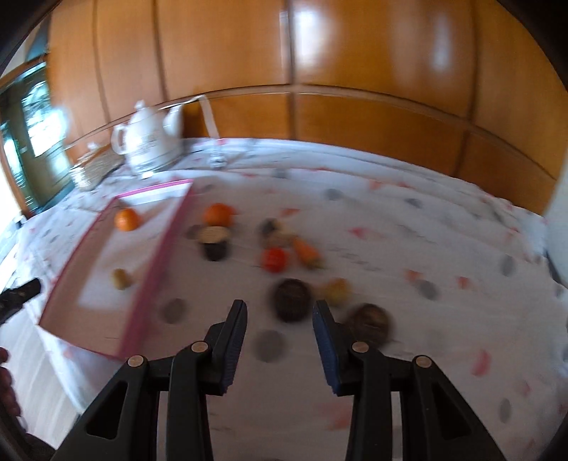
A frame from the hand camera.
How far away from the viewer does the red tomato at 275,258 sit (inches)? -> Around 8.7in.
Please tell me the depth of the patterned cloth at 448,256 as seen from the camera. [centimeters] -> About 23.5cm.
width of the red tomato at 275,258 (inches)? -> Somewhere near 1.0in.
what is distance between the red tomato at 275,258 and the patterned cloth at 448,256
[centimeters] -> Straight line: 23.9cm.
